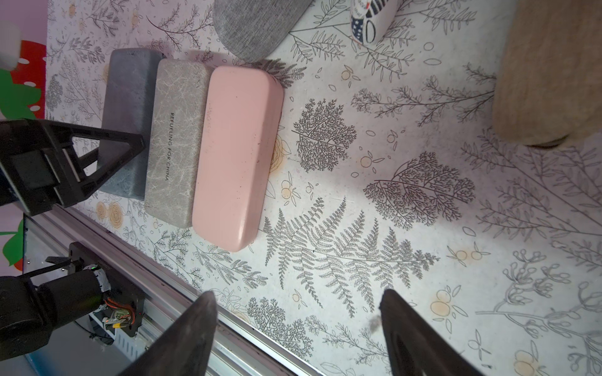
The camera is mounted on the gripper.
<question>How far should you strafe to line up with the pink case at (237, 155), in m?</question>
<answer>About 0.061 metres to the left, I think.</answer>
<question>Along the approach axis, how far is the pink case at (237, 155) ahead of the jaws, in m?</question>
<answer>0.134 metres more.</answer>
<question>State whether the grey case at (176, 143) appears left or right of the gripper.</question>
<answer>left</answer>
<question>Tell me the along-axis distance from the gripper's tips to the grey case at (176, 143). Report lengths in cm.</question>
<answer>16.7 centimetres from the fingertips.</answer>
